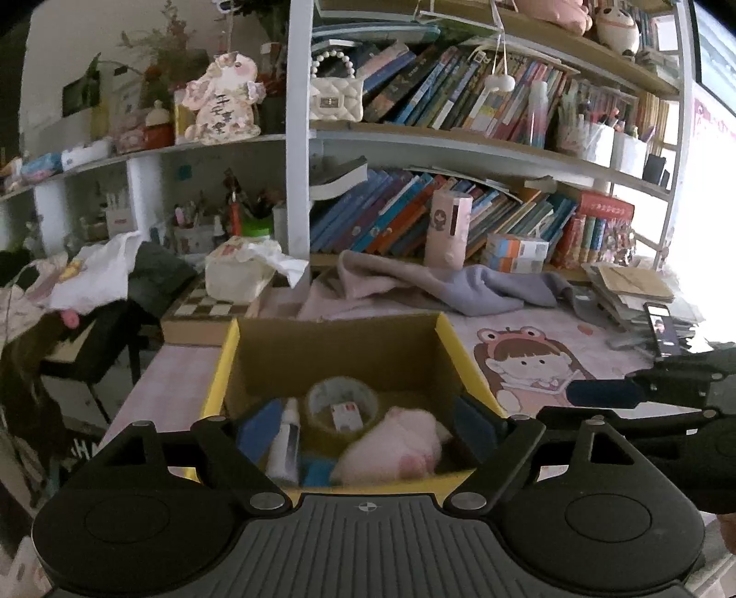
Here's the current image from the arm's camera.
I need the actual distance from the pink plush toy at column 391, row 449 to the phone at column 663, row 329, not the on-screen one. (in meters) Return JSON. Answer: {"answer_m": 0.652}
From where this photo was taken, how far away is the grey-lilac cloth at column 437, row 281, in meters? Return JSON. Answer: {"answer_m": 0.617}
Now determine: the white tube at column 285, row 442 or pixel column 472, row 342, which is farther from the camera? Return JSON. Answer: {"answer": "pixel column 472, row 342"}
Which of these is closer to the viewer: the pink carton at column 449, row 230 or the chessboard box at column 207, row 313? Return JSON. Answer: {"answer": "chessboard box"}
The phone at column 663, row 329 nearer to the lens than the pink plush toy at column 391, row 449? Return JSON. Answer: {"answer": false}
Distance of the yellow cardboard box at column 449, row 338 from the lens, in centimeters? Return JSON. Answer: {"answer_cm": 36.8}
